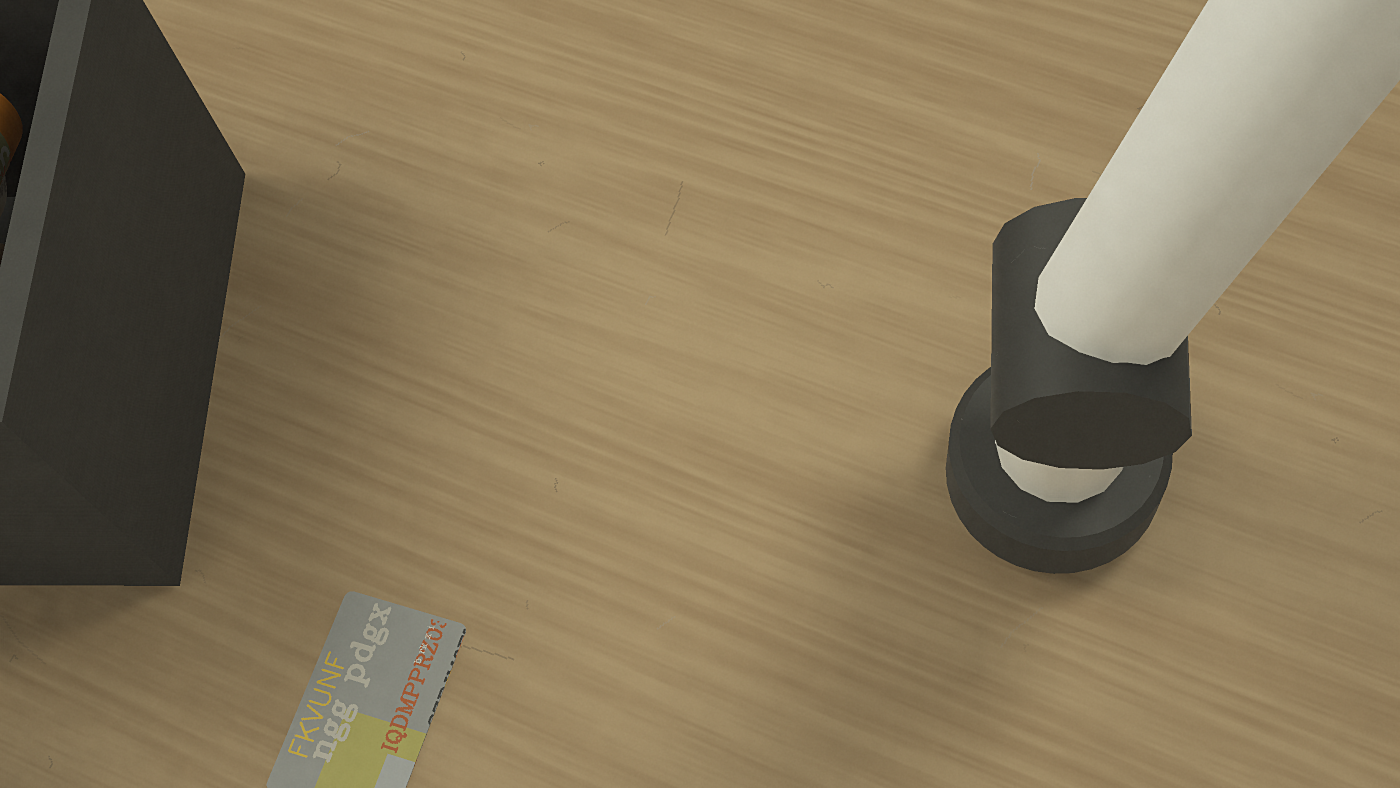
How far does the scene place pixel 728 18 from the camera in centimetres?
83.8

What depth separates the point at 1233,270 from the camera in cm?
52.2

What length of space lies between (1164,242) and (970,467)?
0.204m

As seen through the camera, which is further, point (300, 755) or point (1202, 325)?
point (1202, 325)

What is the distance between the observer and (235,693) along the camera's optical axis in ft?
2.357

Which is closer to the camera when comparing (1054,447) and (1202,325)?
(1054,447)

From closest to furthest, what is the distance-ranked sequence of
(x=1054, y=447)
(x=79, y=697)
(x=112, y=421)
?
(x=1054, y=447), (x=112, y=421), (x=79, y=697)

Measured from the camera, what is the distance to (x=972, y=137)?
0.800 metres

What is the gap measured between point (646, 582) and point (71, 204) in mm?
264

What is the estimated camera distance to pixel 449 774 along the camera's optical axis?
0.698 m

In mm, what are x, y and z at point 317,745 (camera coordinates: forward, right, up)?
(706, -152, -140)

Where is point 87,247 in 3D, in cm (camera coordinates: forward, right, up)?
(65.2, -22.5, 5.4)

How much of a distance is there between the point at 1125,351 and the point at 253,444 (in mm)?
385

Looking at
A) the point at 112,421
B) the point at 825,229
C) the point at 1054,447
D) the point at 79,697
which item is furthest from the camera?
the point at 825,229

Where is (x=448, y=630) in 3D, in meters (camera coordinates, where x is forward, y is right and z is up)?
(0.722, -0.102, -0.096)

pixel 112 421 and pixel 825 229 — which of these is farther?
pixel 825 229

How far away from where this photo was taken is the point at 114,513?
2.214ft

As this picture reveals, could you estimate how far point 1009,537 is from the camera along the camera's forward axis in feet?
2.256

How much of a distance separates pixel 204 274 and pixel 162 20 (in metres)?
0.167

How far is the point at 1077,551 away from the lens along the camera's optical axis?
2.244 ft

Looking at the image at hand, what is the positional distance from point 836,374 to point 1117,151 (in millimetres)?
253

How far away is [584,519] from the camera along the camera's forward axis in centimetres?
73.8

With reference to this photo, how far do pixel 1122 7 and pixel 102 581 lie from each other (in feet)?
1.704
